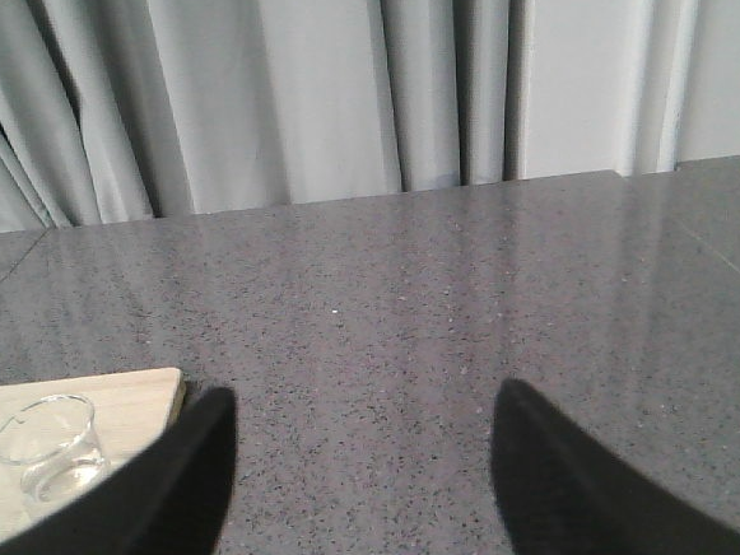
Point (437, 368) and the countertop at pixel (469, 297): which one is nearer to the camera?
Point (437, 368).

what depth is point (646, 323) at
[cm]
48.4 centimeters.

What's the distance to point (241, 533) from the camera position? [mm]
350 millimeters.

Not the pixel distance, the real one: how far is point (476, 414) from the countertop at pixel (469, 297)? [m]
0.144 meters.

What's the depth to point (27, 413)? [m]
0.339 meters.

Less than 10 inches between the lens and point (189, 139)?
No.

